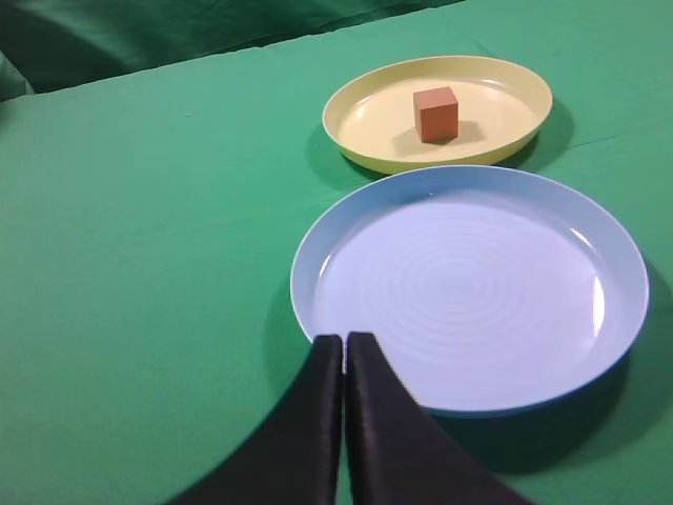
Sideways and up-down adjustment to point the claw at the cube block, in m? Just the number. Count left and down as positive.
(-0.079, -0.011)

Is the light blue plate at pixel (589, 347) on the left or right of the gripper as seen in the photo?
right

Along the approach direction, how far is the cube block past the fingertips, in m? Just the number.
0.345

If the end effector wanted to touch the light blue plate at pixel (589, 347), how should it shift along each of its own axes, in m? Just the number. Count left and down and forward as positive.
(-0.128, 0.078, 0.131)

